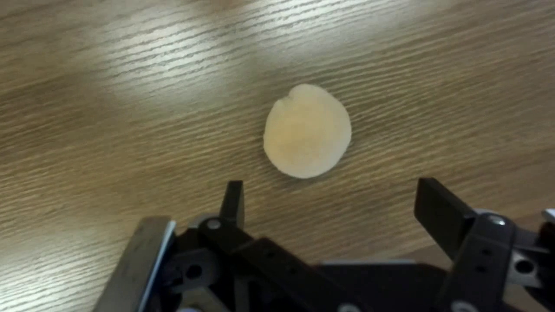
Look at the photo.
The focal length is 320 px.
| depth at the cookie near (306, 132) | 204 mm |
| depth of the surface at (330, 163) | 205 mm |
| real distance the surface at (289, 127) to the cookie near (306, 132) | 12 mm |
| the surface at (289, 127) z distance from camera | 205 mm |
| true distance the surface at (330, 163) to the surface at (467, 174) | 91 mm |
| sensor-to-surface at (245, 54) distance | 204 mm |
